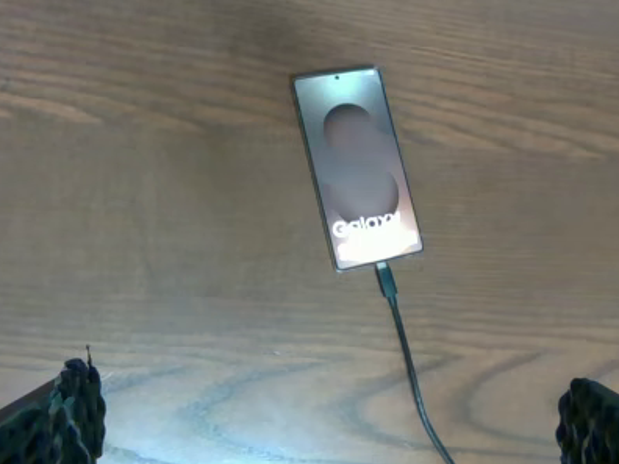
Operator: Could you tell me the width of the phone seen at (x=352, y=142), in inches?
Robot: 2.9 in
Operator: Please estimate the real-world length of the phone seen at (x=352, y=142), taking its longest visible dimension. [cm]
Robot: It comes to about 16.1 cm.
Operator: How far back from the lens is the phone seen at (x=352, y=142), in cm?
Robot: 42.1 cm, roughly.
